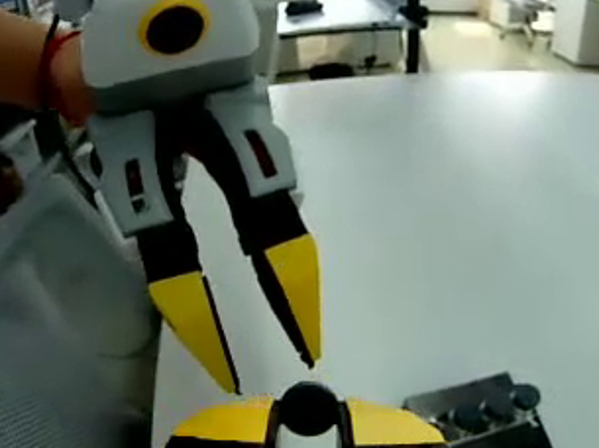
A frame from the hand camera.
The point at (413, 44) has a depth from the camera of ninety-five centimetres.
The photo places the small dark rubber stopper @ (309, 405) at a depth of twelve centimetres.
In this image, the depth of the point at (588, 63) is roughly two hundred seventy-nine centimetres.
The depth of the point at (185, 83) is seventeen centimetres.
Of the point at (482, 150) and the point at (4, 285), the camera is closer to the point at (4, 285).
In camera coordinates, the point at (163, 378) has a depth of thirty-two centimetres.
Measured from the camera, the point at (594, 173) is fifty-one centimetres away.
